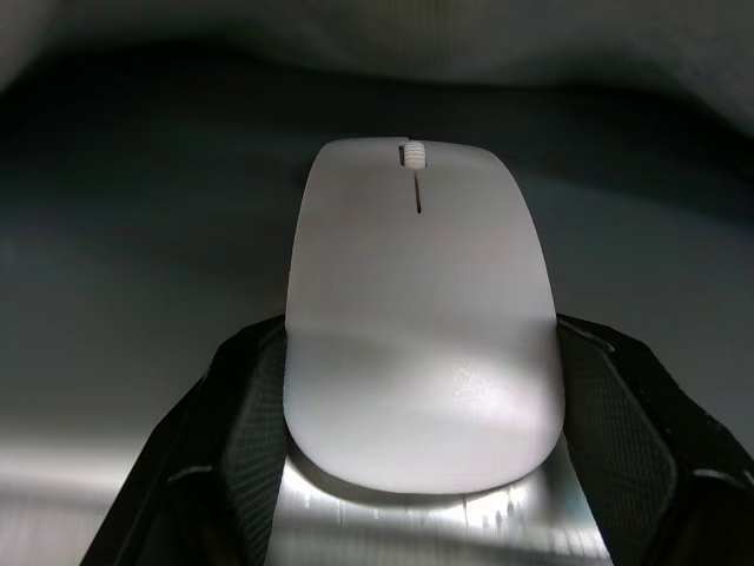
Operator: Depth to the mouse, please. In cm, please. Digits only.
Robot: 8.2
Operator: Quick check: width of the mouse, in cm? Digits only.
Robot: 5.3
